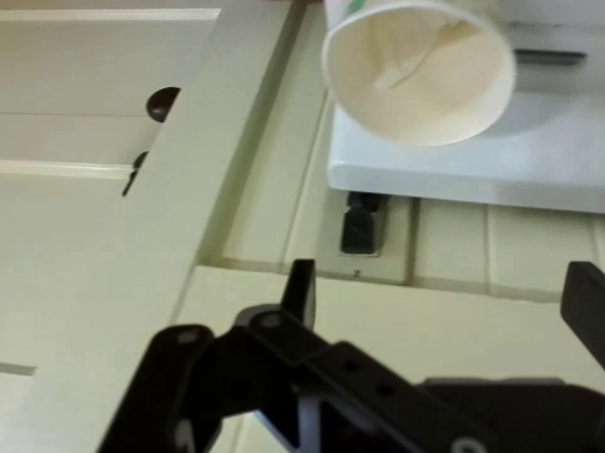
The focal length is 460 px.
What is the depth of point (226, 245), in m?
0.398
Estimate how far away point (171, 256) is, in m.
0.375
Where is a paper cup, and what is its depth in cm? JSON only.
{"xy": [418, 58], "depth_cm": 26.6}
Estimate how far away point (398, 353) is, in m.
0.320
